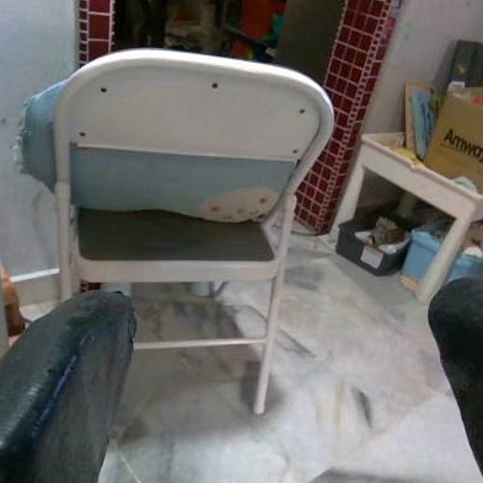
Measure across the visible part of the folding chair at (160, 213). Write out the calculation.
Actual span ≈ 45.5 cm
Opposite edges: (46, 186), (288, 245)
Span in the image = sqrt((288 - 46)^2 + (245 - 186)^2) = 249 px
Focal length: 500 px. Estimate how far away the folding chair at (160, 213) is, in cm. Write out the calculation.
Distance from the camera = focal length * actual span / span in the image = 500 * 45.5 / 249 = 91.4 cm
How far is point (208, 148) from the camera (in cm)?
80.7
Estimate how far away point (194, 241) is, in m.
0.940
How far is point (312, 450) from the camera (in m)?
1.088
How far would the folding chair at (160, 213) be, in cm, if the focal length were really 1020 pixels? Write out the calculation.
Distance from the camera = focal length * actual span / span in the image = 1020 * 45.5 / 249 = 186.4 cm
